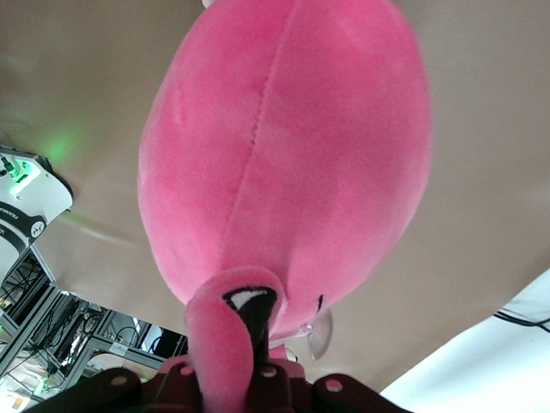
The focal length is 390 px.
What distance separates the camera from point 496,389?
3.407 feet

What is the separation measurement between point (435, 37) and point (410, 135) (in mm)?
327

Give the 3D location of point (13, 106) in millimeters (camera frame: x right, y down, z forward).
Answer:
(-505, -194, 732)

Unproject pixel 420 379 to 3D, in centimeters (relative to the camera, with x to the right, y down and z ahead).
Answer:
(41.9, 50.0, 112.5)

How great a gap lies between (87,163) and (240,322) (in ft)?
2.59

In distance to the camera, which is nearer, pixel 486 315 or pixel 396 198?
pixel 396 198

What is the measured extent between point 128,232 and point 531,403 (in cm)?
115.1

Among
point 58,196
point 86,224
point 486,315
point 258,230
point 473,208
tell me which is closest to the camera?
point 258,230

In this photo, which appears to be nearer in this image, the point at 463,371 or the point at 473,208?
the point at 473,208

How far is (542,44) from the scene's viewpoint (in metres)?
0.42

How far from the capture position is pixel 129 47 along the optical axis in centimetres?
55.9

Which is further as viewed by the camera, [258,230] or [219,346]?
[258,230]

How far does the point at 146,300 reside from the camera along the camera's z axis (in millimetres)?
1289

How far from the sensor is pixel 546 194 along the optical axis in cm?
55.0

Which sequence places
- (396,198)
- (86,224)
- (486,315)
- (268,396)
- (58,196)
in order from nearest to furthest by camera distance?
1. (268,396)
2. (396,198)
3. (486,315)
4. (58,196)
5. (86,224)

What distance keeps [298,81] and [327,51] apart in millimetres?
21

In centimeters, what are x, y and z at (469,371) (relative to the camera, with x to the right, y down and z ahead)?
(49.9, 42.4, 100.2)

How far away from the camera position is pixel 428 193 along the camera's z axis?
0.61 m

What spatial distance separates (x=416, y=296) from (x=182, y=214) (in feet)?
2.53

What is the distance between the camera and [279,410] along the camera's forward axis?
9.6cm

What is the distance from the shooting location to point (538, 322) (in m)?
0.77

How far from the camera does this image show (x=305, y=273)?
148mm

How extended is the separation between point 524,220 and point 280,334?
0.58 meters
